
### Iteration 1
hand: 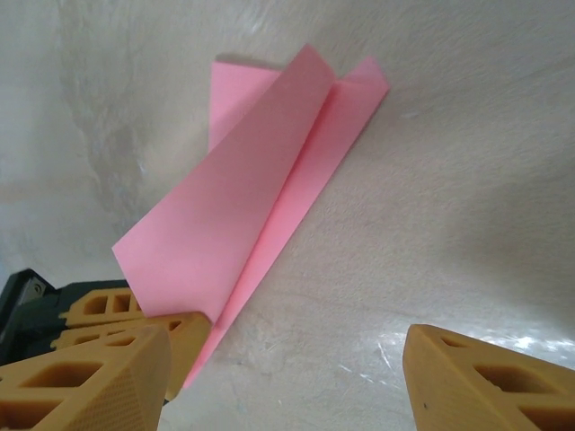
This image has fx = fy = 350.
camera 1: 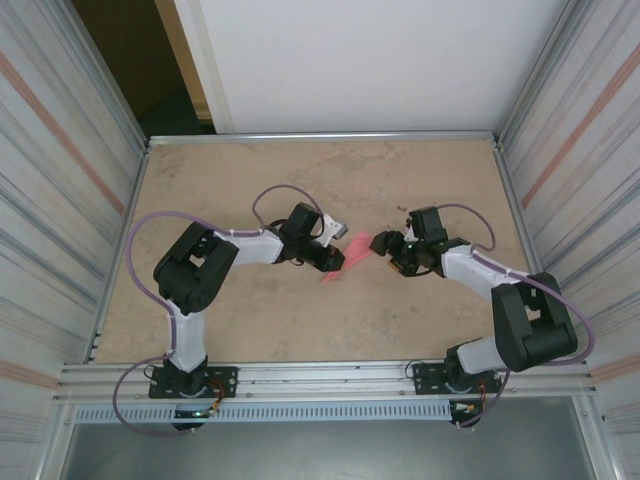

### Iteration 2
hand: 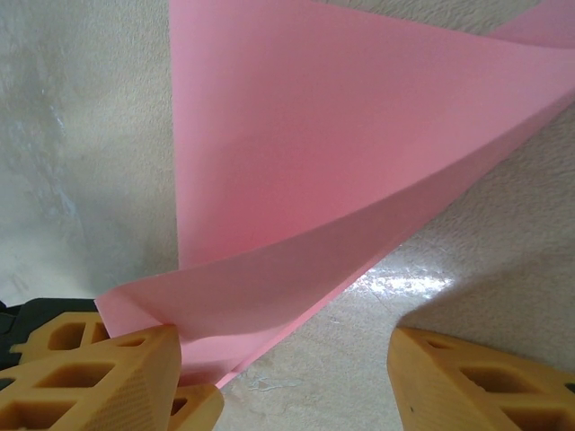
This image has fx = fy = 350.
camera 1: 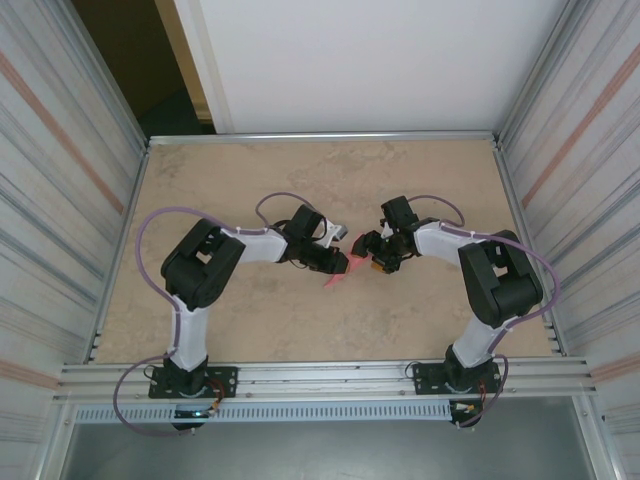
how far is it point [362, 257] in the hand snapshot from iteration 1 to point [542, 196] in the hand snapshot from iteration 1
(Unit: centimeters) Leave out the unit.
6.0
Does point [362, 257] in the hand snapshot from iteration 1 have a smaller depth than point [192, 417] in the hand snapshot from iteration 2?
no
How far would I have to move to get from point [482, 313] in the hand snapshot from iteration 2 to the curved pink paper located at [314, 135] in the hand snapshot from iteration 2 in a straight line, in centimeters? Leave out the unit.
5.3
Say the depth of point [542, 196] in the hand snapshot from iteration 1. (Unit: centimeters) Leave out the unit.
9.2
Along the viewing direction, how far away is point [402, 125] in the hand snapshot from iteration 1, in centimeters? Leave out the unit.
11.1
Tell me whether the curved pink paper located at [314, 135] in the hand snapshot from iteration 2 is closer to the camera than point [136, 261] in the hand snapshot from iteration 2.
yes
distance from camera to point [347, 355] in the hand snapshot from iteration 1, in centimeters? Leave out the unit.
14.9
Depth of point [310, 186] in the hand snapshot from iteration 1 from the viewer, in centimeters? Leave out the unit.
13.9
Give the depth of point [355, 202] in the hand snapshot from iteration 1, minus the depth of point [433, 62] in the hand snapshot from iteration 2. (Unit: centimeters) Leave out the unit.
6.7
